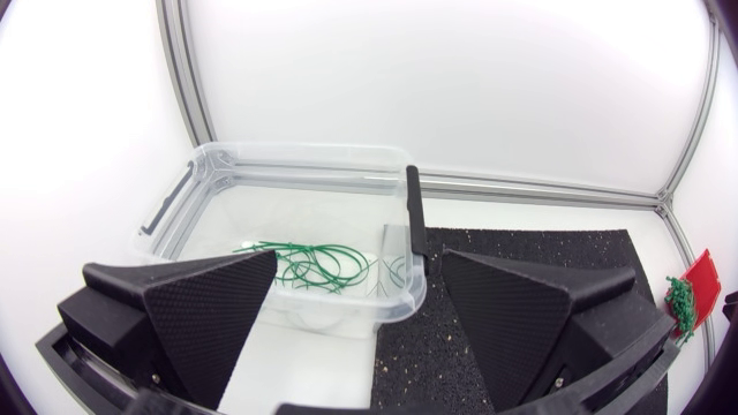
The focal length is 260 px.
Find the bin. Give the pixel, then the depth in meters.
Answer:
(218, 173), 0.332 meters

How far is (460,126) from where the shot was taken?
0.432 m

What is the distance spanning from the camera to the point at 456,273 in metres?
0.093

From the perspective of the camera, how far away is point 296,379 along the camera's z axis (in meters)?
0.246

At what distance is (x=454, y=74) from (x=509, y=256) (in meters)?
0.306

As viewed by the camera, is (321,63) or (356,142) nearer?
(321,63)

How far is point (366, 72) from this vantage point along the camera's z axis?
389mm

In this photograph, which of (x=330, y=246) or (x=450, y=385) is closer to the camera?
(x=450, y=385)

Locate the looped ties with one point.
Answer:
(314, 265)

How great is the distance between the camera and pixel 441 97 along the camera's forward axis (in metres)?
0.402

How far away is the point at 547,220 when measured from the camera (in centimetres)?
42.7

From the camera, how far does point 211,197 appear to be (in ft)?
1.143

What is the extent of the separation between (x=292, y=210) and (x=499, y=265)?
1.077ft

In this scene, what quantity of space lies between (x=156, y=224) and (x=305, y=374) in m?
0.245

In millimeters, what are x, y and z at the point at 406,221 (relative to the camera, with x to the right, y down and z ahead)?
(39, 28, 210)

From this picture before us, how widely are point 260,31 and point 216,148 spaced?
207 mm

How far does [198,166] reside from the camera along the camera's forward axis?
1.002ft

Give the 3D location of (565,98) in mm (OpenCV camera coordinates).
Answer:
(387, -167, 353)

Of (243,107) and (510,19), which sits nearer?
(510,19)
